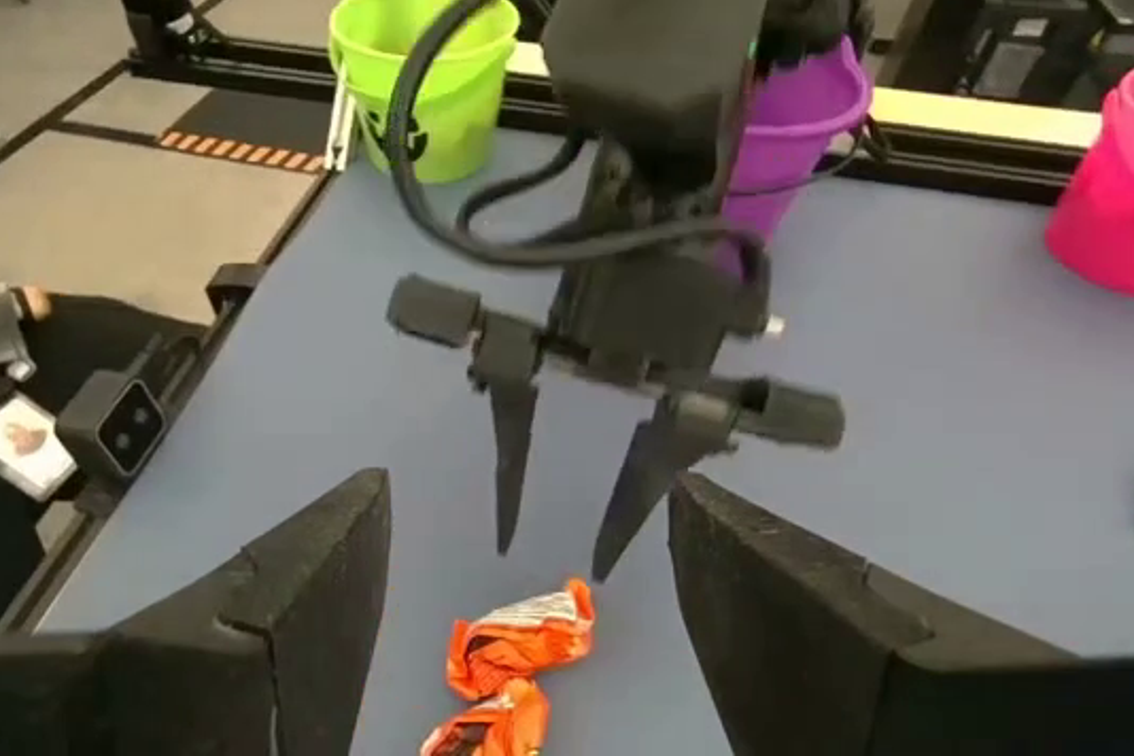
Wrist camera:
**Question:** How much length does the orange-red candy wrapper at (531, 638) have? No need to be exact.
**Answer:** 7 cm.

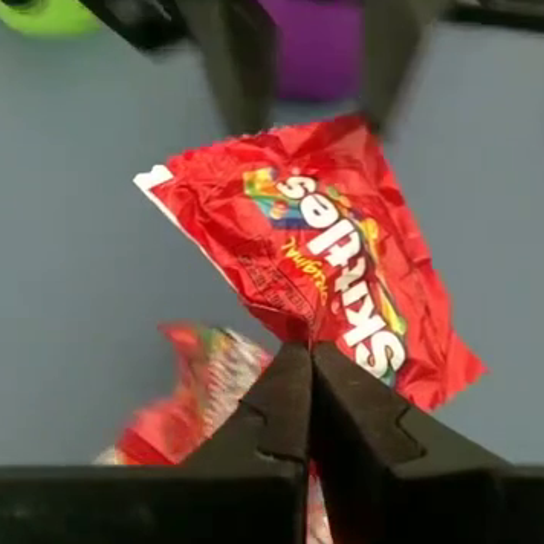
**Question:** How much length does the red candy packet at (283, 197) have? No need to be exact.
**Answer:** 10 cm.

